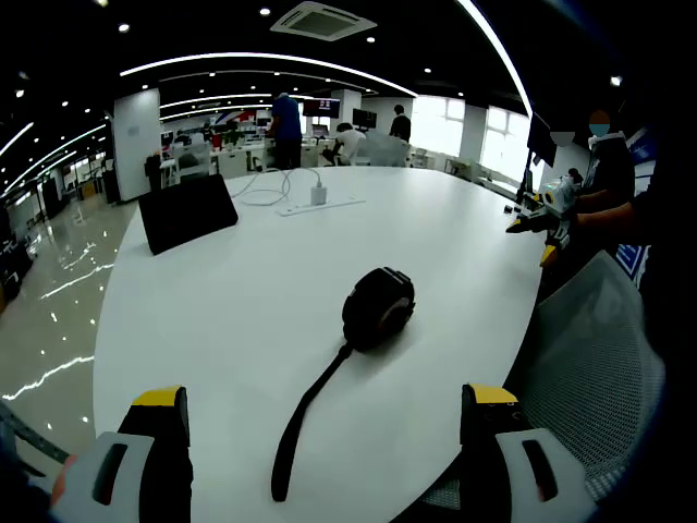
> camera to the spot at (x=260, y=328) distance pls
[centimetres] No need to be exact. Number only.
28
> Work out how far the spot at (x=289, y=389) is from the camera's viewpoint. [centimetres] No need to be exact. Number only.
21
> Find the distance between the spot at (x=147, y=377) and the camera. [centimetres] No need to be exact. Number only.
19
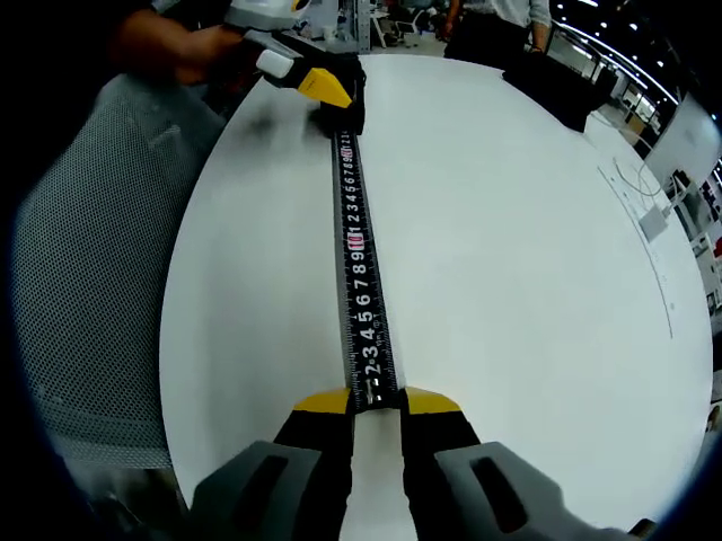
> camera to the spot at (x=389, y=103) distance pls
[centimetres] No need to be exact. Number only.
26
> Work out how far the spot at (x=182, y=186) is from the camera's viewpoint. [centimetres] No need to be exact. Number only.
21
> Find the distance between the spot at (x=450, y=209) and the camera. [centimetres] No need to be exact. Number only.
18
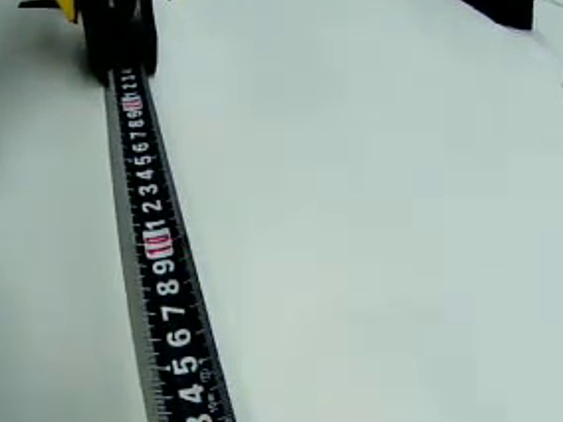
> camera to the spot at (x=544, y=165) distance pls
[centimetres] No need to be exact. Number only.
25
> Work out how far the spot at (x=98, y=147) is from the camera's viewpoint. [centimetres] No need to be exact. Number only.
21
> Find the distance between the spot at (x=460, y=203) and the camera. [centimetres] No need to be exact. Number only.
21
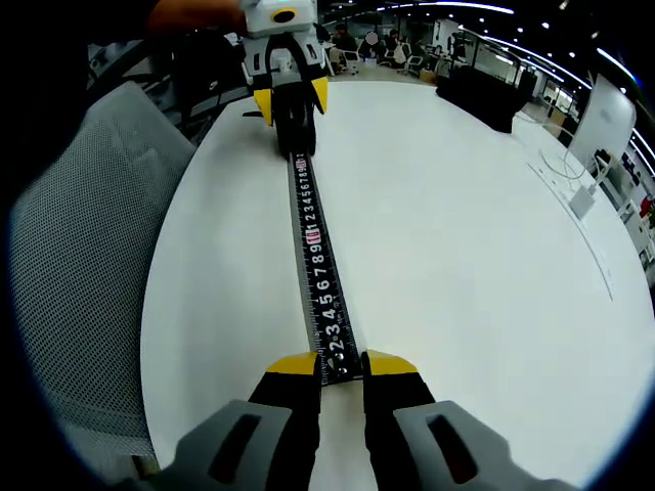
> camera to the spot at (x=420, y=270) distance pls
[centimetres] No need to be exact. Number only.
16
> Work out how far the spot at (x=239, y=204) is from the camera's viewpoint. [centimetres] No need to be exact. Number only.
20
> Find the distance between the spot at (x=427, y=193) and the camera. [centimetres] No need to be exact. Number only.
20
